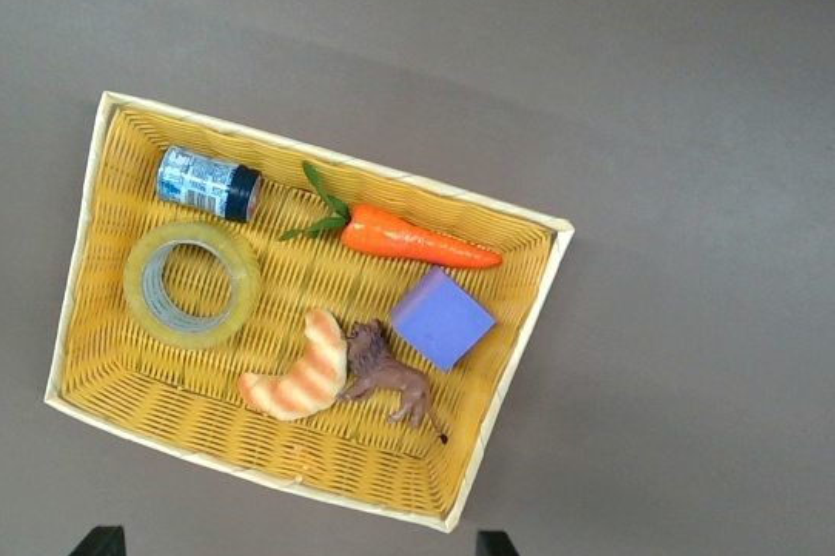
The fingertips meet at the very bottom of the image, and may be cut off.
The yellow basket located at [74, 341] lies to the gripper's left.
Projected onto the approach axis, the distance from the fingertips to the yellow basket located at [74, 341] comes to 35.5 cm.
